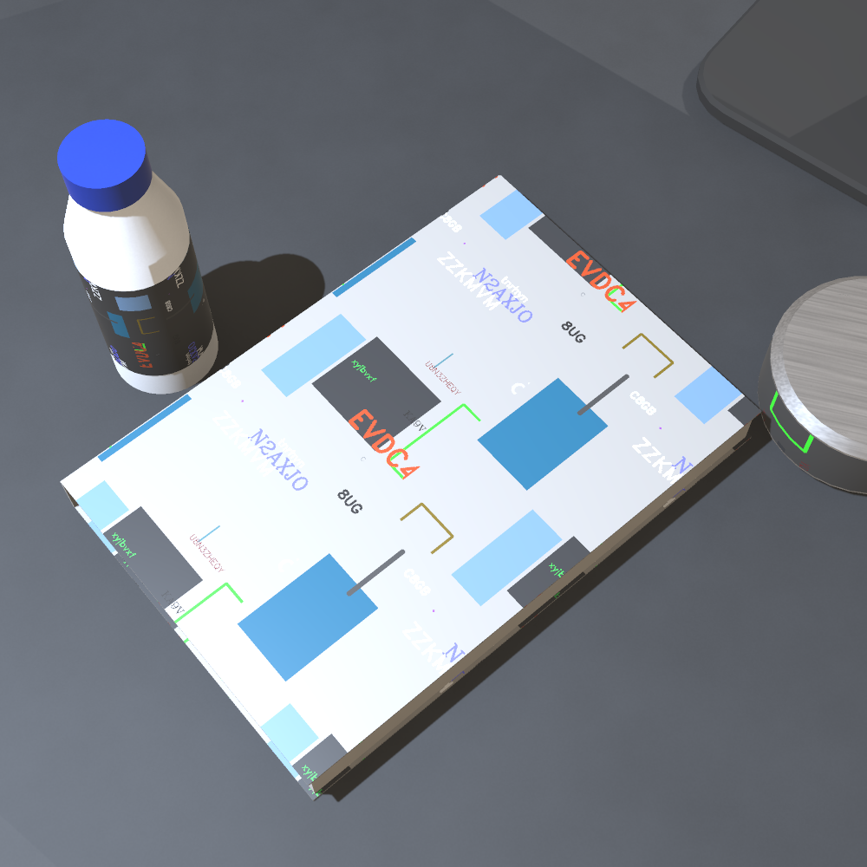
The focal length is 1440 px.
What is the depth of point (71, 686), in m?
0.54
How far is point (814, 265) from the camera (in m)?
0.62
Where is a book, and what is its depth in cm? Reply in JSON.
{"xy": [407, 476], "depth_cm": 55.0}
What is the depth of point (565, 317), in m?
0.58
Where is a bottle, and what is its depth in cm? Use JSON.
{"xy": [135, 259], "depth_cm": 51.3}
